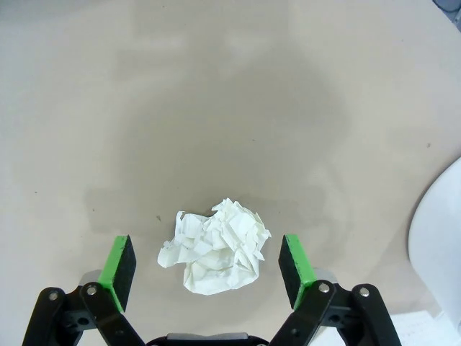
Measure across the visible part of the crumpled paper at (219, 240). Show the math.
True size ≈ 5.9 cm
Edges: (195, 293), (238, 202)
Size in pixels = √((238 - 195)² + (293 - 202)²) = 101 px
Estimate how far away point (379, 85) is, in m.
0.129
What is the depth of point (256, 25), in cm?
11.1
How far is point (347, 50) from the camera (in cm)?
11.9
